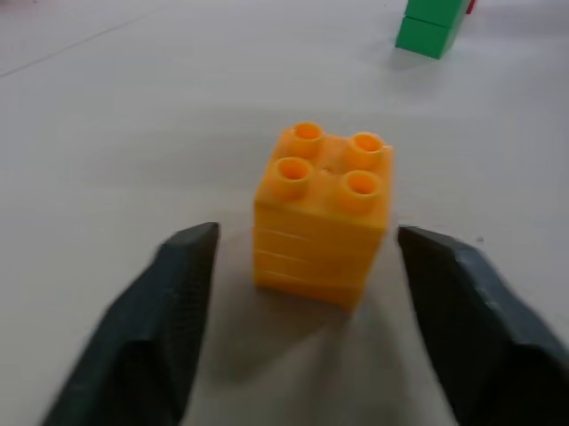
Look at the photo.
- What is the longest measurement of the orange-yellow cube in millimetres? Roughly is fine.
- 48 mm
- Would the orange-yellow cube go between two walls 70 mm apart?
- Yes
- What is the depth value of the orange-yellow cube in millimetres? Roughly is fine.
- 88 mm
